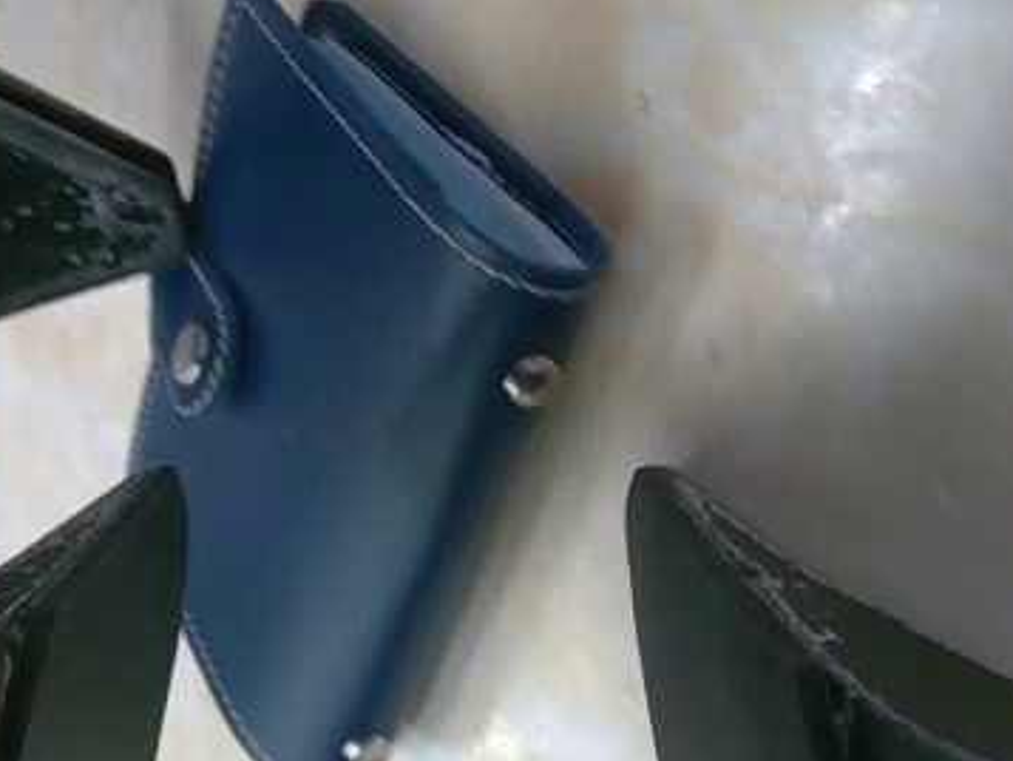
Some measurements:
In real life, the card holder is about 4in long.
